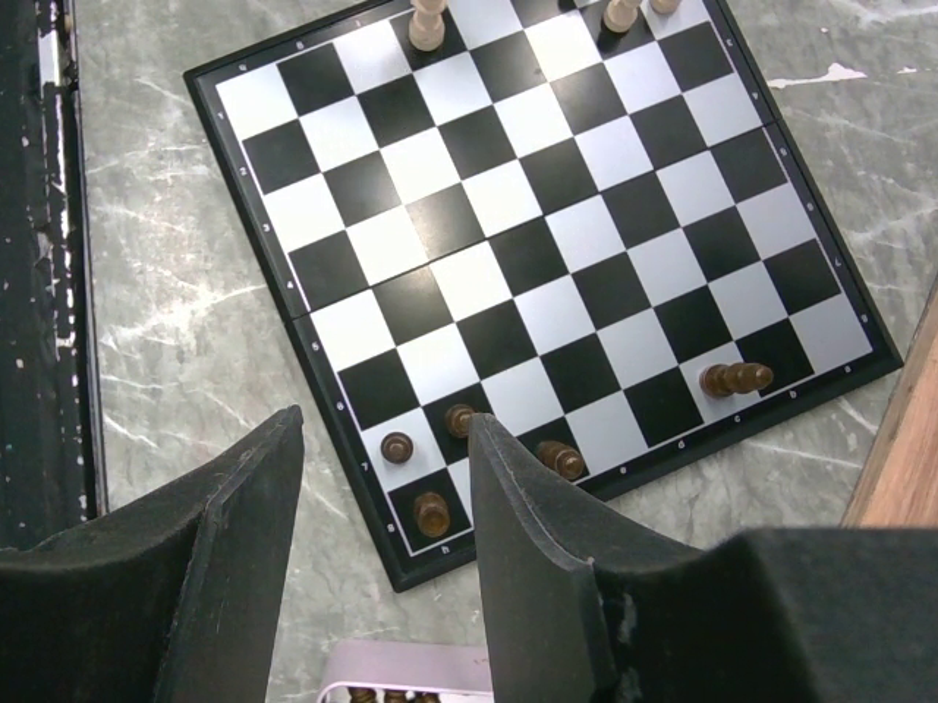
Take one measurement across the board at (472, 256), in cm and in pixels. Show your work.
Physical span ≈ 27.8 cm
Edge pixels: (289, 333), (784, 127)
Span in pixels = √((784 - 289)² + (333 - 127)²) = 536 px
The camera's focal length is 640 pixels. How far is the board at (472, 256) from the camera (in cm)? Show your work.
Distance = focal length × physical span / span in pixels = 640 × 27.8 / 536 = 33.2 cm
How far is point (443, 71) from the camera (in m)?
0.328
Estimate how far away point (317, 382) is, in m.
0.312
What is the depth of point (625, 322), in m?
0.318
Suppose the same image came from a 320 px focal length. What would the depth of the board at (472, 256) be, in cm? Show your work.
Distance = focal length × physical span / span in pixels = 320 × 27.8 / 536 = 16.6 cm
